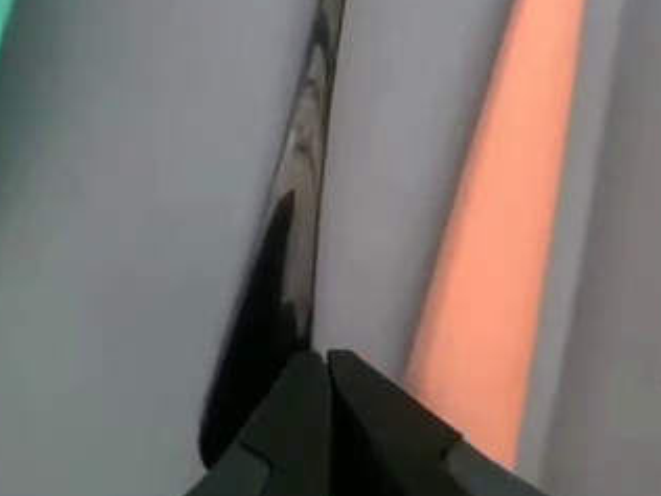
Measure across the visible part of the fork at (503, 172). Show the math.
True size: about 1.5 cm
Edge pixels: (464, 166), (559, 182)
Size in the image = sqrt((559 - 464)^2 + (182 - 166)^2) = 96 px
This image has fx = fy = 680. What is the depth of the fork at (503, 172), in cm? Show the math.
Distance = focal length * true size / size in the image = 680 * 1.5 / 96 = 10.6 cm
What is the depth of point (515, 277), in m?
0.106
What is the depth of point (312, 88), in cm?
11.3
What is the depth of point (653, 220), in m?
0.114
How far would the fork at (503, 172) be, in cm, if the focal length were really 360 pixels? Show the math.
Distance = focal length * true size / size in the image = 360 * 1.5 / 96 = 5.6 cm
